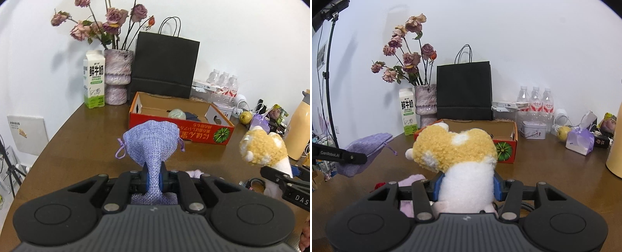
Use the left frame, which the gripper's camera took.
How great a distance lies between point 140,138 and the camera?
150 mm

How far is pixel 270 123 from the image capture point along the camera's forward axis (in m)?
0.634

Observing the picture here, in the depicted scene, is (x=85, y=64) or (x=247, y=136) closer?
(x=247, y=136)

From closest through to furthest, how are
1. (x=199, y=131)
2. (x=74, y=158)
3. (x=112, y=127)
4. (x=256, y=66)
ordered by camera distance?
(x=74, y=158) < (x=199, y=131) < (x=112, y=127) < (x=256, y=66)

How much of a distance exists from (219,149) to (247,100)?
0.566 m

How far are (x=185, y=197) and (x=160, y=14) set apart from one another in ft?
2.365

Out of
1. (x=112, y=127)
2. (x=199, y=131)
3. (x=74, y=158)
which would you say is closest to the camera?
(x=74, y=158)

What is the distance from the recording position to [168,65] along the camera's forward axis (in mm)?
538

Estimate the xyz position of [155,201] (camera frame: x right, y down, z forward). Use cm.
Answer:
(0.1, 5.4, 9.9)

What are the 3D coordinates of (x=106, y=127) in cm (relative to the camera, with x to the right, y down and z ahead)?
(-14.9, -0.5, 43.3)

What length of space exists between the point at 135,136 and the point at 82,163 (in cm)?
20.0

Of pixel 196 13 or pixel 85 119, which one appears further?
pixel 196 13

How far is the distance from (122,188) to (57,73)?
2.580ft

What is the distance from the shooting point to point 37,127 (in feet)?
2.357

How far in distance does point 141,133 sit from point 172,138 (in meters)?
0.036

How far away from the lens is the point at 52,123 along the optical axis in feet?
2.406

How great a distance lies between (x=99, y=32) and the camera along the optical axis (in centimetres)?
44.4

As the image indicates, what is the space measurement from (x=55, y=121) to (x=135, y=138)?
811 mm

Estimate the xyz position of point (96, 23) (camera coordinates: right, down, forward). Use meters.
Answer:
(-0.222, -0.406, 0.414)

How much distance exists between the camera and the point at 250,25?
0.518 m

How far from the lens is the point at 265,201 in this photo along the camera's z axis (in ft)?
0.165

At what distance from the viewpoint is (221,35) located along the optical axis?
56.4cm
